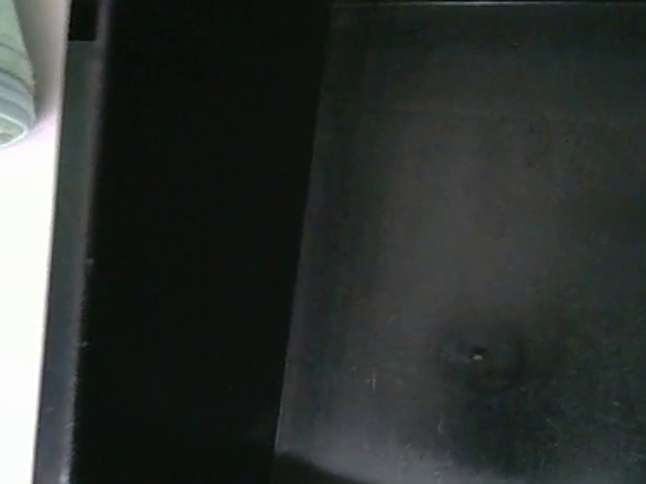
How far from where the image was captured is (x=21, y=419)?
0.23 meters

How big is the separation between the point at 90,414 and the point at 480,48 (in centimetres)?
11.4

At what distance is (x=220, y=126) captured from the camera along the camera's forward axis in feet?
0.46

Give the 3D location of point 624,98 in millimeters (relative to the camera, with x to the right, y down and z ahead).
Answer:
(62, -29, 146)

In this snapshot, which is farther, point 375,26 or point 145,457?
point 375,26

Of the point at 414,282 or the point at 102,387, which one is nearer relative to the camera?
the point at 102,387

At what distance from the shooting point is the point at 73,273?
0.11m

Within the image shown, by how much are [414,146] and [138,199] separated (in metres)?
0.07

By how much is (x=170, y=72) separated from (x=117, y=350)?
0.05m

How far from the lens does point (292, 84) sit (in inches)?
6.43

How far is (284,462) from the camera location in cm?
17.9

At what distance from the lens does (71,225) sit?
0.362 ft

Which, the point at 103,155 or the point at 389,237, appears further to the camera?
the point at 389,237

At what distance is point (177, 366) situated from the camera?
13.9 centimetres

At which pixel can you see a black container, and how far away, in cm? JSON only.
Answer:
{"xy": [538, 253], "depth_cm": 15.3}

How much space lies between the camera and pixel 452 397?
0.16 m

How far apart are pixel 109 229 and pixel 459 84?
0.09 m

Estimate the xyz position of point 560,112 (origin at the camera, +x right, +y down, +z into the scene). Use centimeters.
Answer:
(5.1, -2.7, 15.1)
